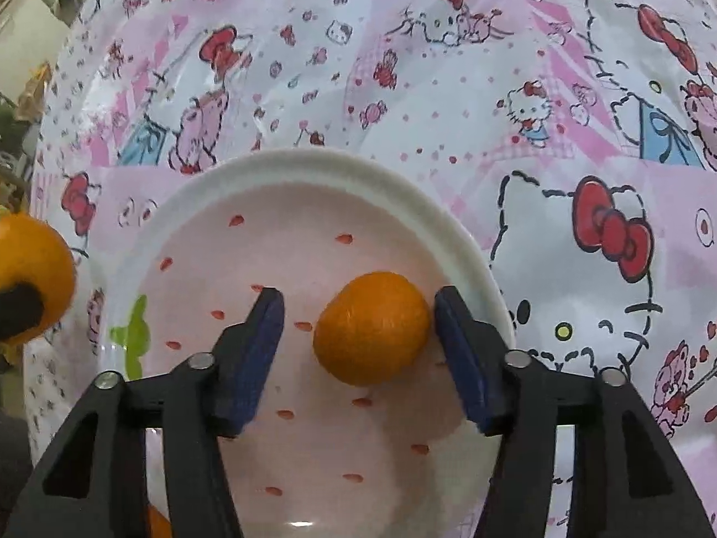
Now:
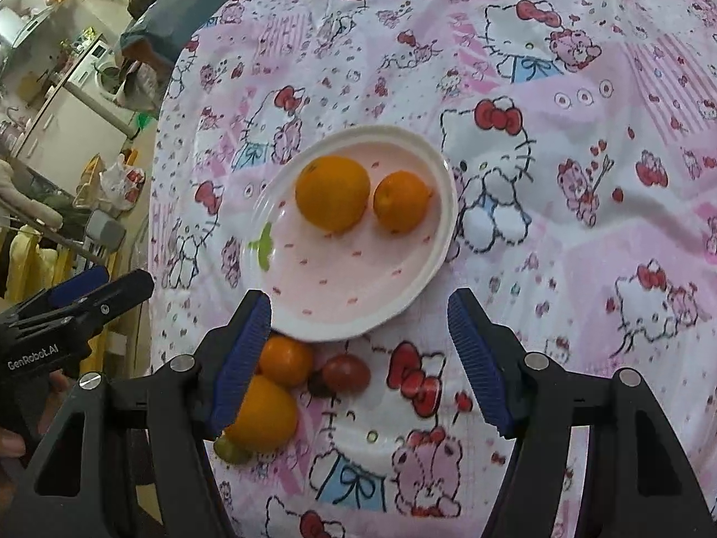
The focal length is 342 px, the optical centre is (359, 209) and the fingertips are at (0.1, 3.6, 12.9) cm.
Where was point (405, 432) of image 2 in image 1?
out of view
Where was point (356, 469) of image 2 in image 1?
out of view
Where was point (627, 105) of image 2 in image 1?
out of view
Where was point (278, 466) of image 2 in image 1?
out of view
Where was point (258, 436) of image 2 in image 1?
out of view
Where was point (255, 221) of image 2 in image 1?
[123, 282]
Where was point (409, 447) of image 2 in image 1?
out of view
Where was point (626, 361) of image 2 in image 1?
out of view
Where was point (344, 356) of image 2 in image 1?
out of view
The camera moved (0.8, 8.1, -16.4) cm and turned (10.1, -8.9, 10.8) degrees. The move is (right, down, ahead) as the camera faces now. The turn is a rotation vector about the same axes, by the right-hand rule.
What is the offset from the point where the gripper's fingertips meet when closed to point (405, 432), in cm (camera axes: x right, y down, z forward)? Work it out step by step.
Match in image 1: out of view, so can't triangulate
Estimated depth ≈ 18.0 cm
Right of the camera ≈ 2.9 cm
Down from the camera ≈ 14.0 cm
From the fingertips = (right, down, depth) − fingertips = (2.9, 14.0, 18.0) − (0.1, 3.6, 12.9) = (2.8, 10.4, 5.1) cm
Would the fingertips close on that exact spot? no
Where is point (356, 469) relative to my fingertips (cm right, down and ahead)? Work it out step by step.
Match in image 1: out of view, so can't triangulate
Estimated depth ≈ 17.6 cm
Right of the camera ≈ -0.2 cm
Down from the camera ≈ 17.1 cm
From the fingertips = (right, down, depth) − fingertips = (-0.2, 17.1, 17.6) − (0.1, 3.6, 12.9) = (-0.3, 13.5, 4.7) cm
Would the fingertips close on that exact spot? no
